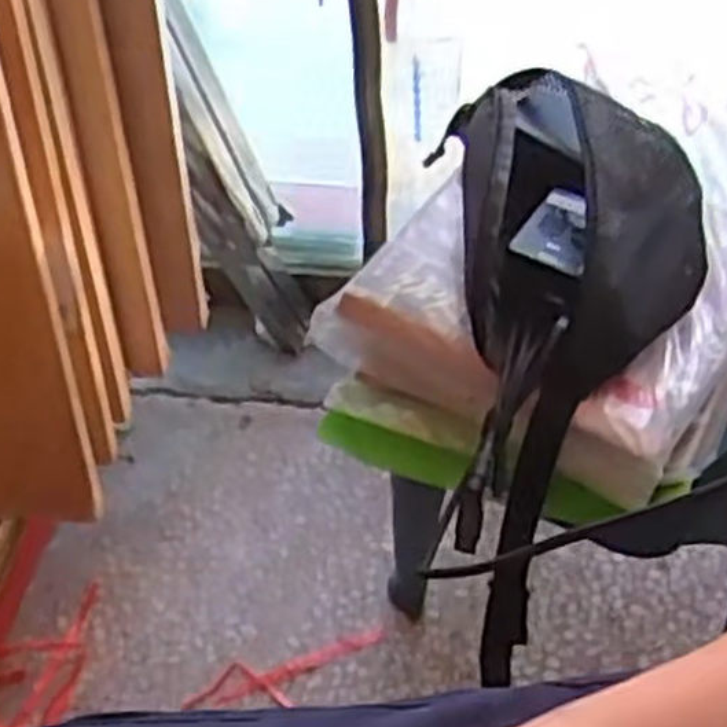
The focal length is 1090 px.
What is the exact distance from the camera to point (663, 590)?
3.304 feet

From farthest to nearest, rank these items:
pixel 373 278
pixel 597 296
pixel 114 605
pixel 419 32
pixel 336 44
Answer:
pixel 336 44
pixel 114 605
pixel 419 32
pixel 373 278
pixel 597 296

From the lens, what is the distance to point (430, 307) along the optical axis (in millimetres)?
718

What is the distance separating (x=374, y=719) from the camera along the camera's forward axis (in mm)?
514

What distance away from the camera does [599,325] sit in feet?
2.199

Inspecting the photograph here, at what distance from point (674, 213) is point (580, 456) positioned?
0.575 feet

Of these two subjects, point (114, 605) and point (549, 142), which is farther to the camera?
point (114, 605)

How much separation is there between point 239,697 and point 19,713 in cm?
20.4

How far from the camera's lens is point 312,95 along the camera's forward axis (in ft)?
4.673

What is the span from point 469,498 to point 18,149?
39.3 cm

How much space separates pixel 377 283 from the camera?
2.405 ft

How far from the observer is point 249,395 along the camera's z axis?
119.7cm

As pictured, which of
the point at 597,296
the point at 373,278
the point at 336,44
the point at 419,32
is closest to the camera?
the point at 597,296

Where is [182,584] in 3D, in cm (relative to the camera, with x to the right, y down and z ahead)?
(-17.4, 21.4, 104.1)

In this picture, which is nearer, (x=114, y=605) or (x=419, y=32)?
(x=419, y=32)

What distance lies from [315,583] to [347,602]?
0.036 meters

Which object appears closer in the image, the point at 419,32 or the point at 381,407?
the point at 381,407

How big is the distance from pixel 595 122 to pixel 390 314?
0.180 meters

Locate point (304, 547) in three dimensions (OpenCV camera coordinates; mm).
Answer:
(-58, 181, 1061)

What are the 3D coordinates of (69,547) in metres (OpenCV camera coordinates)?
(-0.294, 0.185, 1.091)

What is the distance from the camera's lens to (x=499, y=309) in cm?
72.0

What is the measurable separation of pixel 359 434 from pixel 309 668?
1.139 feet

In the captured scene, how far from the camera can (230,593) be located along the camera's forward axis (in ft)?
3.413
